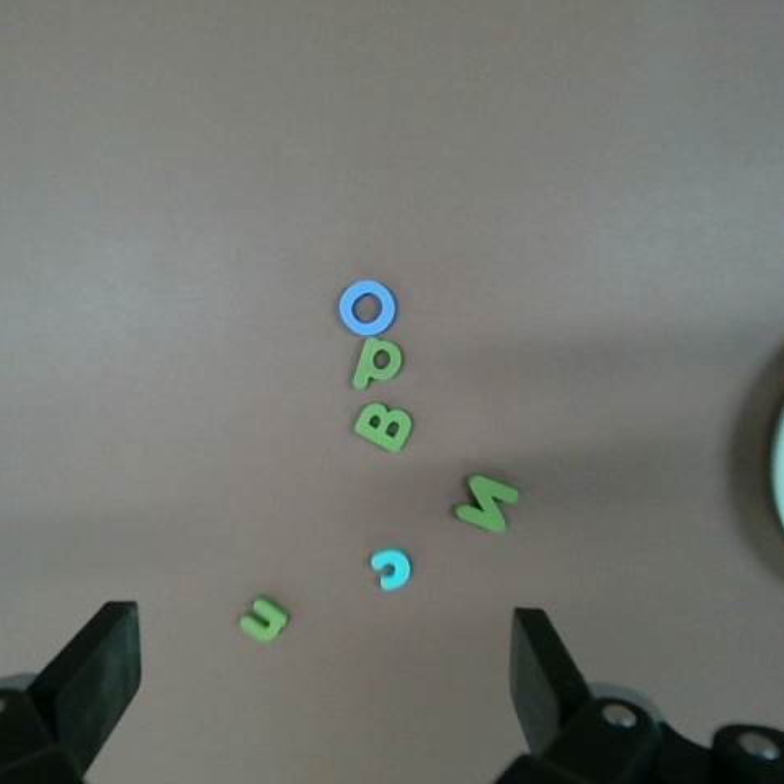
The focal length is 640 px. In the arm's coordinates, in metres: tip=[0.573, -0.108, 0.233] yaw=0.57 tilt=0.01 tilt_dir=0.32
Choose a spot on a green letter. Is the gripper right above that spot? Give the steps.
Green letter: pixel (384, 425)
Spot straight below the gripper: (345, 464)
Error right in the image ≈ 0.024 m
Error up in the image ≈ 0.025 m
Image right, in the arm's axes = (cos(yaw), sin(yaw)) = (cos(0.57), sin(0.57)) = (0.842, 0.540)
Image up, in the arm's axes = (-sin(yaw), cos(yaw)) = (-0.540, 0.842)
Move = error right × image right + error up × image up = 0.024 × (0.842, 0.540) + 0.025 × (-0.540, 0.842) = (0.007, 0.034) m
Goal = tip + move = (0.573, -0.108) + (0.007, 0.034) = (0.580, -0.074) m
Length of the move = √(0.007² + 0.034²) = 0.035 m
Lined up (within 0.02 m)? 0.035 ≥ 0.02, so no
